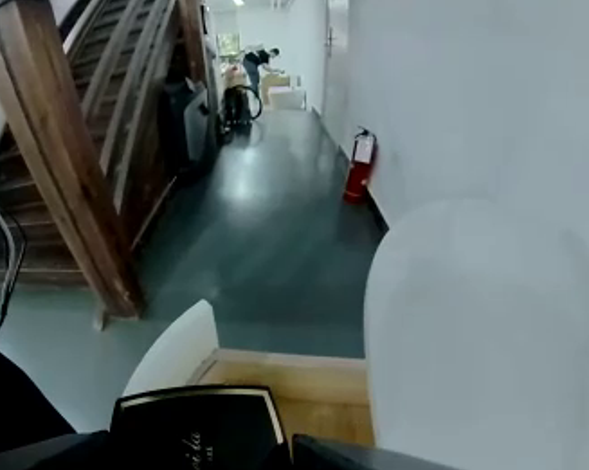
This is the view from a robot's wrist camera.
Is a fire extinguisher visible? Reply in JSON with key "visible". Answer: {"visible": true}
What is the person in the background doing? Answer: The person is bending over in the far room.
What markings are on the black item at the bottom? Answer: It has a gold-coloured border line and some light lettering.
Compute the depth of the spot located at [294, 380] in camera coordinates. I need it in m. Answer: 0.29 m
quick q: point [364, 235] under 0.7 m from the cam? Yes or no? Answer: no
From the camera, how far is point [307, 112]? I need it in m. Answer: 4.31 m
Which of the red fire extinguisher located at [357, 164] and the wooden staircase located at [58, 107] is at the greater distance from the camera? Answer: the red fire extinguisher
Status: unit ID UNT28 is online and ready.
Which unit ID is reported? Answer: The reported unit ID is UNT28.
